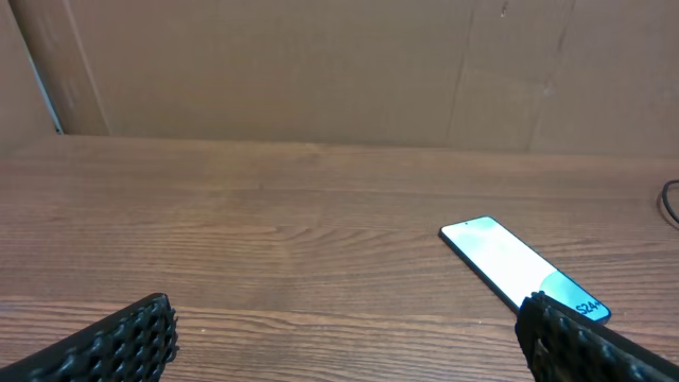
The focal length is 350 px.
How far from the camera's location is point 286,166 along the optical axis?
1.773 ft

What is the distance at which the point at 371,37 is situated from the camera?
53.8 cm

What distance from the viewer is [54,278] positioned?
12.84 inches

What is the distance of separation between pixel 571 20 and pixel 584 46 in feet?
0.154

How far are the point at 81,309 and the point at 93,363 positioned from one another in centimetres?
29.6

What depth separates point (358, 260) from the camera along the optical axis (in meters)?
0.358

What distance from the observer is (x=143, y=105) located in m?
0.627

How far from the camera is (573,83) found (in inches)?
21.85

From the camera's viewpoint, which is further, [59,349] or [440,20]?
[440,20]

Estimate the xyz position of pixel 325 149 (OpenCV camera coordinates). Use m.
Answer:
(-0.027, -0.074, 0.600)

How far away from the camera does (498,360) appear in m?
0.263

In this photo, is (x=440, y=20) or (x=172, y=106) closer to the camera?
(x=440, y=20)

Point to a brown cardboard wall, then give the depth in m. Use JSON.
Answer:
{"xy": [340, 64], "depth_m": 0.563}

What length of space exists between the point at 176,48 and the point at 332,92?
27.0 cm

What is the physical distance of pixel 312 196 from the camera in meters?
0.463

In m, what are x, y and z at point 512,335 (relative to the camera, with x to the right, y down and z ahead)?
(0.142, 0.119, 0.282)

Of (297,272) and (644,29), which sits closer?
(297,272)

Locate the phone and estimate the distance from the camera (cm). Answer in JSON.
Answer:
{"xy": [507, 263], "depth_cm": 34.5}

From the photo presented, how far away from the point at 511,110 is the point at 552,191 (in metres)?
0.167
